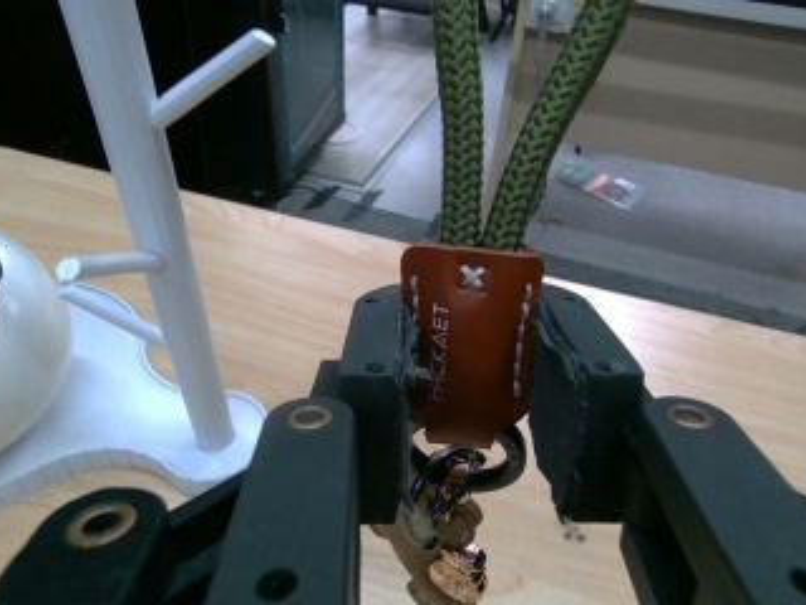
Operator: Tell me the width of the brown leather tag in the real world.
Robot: 1.9 cm
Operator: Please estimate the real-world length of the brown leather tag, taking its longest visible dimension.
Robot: 3.5 cm
